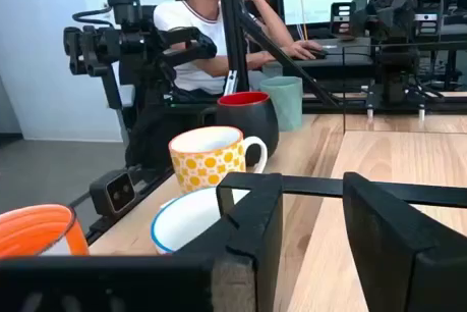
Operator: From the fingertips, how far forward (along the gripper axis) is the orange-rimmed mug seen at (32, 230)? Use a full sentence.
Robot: Depth-wise, along the approach, the orange-rimmed mug seen at (32, 230) lies in front of the fingers by 13.3 centimeters.
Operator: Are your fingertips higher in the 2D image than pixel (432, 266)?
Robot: Yes.
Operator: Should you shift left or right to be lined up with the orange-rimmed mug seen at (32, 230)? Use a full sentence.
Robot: Relative to the end effector, the orange-rimmed mug seen at (32, 230) falls on the left.
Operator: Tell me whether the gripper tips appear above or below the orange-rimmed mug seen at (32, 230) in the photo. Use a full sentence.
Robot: In the photo, the gripper tips are above the orange-rimmed mug seen at (32, 230).
